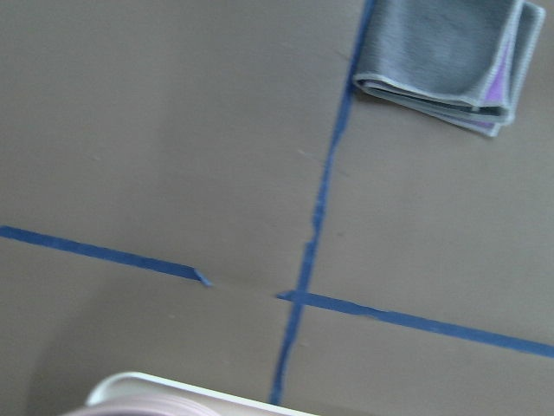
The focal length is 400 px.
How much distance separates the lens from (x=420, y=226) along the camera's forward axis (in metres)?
0.335

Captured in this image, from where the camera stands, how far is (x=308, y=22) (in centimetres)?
34.4

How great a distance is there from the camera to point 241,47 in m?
0.344

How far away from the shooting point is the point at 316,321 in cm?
33.1

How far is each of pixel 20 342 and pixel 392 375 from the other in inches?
12.19

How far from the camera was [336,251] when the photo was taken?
1.097 feet

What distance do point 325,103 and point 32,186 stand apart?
0.258 m

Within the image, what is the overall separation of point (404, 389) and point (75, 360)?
0.894ft

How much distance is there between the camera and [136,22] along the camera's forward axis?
0.345m

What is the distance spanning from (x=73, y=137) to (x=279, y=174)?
0.584 ft

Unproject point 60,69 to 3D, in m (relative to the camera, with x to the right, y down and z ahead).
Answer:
(-0.187, -0.118, 0.343)

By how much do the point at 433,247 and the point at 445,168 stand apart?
67 mm

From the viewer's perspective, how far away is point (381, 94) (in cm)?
33.7

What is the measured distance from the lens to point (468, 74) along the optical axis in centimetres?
32.6

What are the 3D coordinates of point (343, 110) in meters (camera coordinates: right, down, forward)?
(0.055, -0.082, 0.341)

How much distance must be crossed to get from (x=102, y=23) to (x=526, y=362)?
1.503 ft

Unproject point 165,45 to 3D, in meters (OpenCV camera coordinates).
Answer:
(-0.097, -0.138, 0.344)

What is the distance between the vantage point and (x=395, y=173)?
0.338 m
